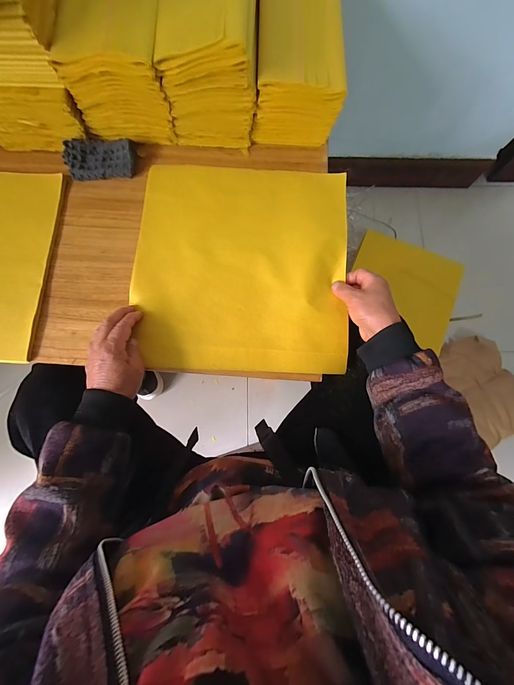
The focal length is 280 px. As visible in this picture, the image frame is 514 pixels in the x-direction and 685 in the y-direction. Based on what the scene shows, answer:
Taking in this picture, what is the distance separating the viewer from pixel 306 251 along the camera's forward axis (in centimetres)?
42.5

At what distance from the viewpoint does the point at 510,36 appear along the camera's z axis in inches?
23.73

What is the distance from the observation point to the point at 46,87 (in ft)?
1.262

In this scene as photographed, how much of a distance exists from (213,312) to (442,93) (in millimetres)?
840

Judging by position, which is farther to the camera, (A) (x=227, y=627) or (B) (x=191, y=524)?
(B) (x=191, y=524)

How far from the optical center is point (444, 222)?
102.7 centimetres

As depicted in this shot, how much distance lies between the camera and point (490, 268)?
107.8 centimetres

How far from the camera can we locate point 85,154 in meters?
0.443

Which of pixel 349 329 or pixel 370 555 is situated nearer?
pixel 370 555

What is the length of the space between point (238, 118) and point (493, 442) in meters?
1.022

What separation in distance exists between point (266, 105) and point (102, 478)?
53.8 centimetres

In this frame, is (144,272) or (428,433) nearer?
(428,433)

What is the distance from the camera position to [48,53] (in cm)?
35.6

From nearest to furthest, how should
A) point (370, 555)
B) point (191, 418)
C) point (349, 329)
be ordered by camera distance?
point (370, 555)
point (349, 329)
point (191, 418)

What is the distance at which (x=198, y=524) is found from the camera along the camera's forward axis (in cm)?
26.1

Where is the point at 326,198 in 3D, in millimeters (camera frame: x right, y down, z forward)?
(107, -221, 436)

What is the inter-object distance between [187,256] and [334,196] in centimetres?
24.5

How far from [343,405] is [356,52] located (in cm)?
80.3

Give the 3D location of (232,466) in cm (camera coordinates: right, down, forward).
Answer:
(-3.0, 15.0, 34.1)

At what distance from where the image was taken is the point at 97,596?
0.189 metres

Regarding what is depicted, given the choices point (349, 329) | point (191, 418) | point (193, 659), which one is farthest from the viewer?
point (191, 418)

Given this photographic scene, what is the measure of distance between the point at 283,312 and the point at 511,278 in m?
1.120

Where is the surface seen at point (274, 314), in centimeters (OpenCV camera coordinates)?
(2.6, -4.1, 40.9)
